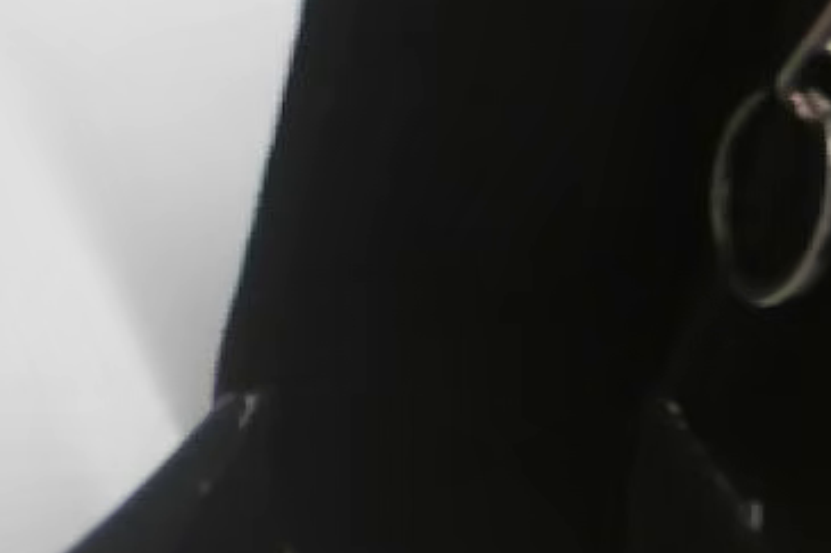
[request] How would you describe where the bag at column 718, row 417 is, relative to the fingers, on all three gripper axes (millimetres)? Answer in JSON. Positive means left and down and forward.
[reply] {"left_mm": -26, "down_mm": -12, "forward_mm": -2}
